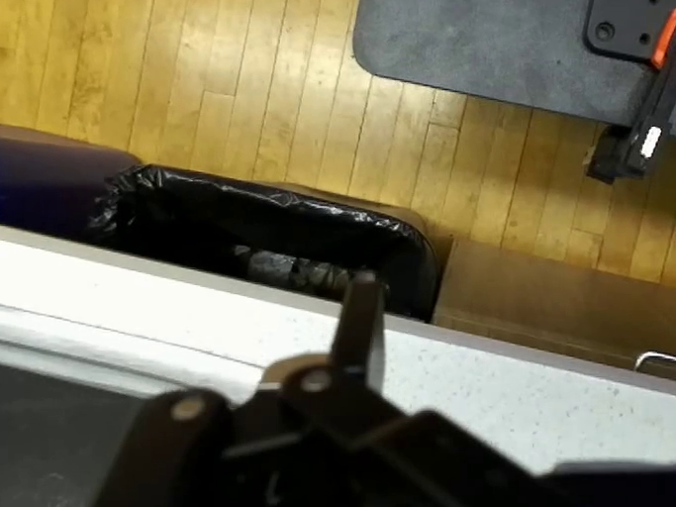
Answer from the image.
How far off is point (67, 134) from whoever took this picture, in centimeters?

roughly 142.0 centimeters

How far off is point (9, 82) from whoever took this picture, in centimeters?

roughly 142.4 centimeters

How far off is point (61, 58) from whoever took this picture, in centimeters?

roughly 139.7 centimeters

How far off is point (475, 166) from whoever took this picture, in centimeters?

roughly 127.6 centimeters

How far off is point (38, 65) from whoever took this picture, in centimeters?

roughly 140.8 centimeters

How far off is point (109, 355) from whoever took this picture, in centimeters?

roughly 48.4 centimeters

